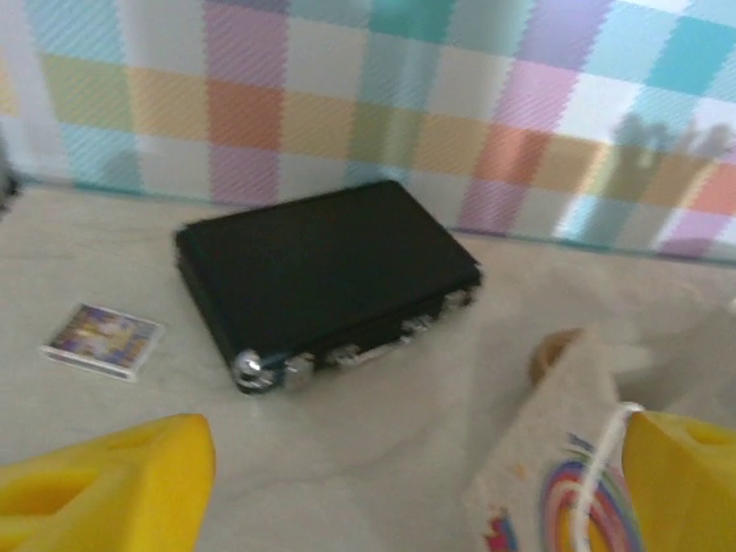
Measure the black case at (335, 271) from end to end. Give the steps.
Physical size ≈ 29.6 cm
Edges: (204, 319), (447, 232)
Size in the image = √((447 - 204)² + (319 - 232)²) = 258 px
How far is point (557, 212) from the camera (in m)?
0.781
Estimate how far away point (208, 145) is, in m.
0.654
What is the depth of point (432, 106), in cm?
64.6
